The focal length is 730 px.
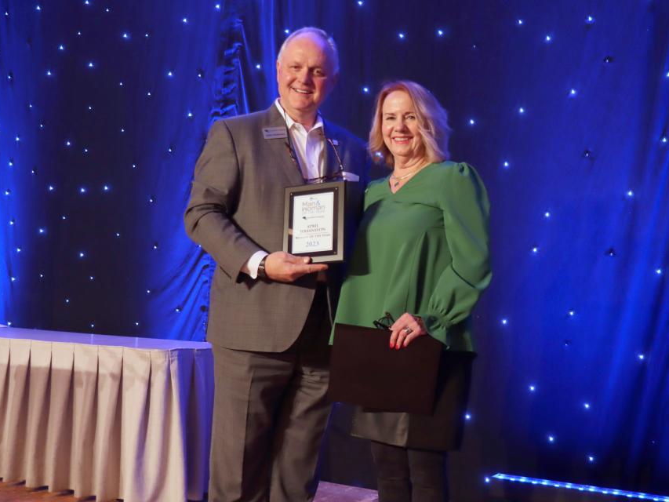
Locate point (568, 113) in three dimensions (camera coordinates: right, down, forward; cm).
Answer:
(89, -52, 279)

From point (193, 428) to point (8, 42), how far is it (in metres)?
2.86

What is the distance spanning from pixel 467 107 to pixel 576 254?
2.40ft

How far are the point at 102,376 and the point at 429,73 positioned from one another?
178cm

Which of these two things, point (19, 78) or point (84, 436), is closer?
point (84, 436)

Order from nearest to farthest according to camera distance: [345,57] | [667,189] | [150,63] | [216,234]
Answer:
[216,234]
[667,189]
[345,57]
[150,63]

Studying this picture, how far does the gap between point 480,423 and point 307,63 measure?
5.34 feet

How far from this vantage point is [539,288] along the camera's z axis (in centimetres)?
283

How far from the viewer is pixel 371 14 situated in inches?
124

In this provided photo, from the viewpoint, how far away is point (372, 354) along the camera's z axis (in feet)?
5.67

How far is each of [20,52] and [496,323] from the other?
10.5ft

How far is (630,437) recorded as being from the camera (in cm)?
265

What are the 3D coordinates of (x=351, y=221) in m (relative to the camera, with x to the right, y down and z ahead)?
(0.04, -0.08, 1.89)

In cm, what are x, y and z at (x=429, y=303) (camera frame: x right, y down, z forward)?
(23, 13, 174)

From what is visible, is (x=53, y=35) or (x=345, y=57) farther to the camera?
(x=53, y=35)

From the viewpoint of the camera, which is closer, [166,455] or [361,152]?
[361,152]

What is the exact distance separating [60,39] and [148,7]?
68cm

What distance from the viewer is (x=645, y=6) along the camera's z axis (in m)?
2.65

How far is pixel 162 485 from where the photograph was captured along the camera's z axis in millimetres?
2671

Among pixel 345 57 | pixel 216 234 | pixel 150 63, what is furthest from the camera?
pixel 150 63

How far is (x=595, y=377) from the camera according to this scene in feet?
8.90

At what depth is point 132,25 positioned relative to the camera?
3903mm

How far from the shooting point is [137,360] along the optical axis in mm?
2702
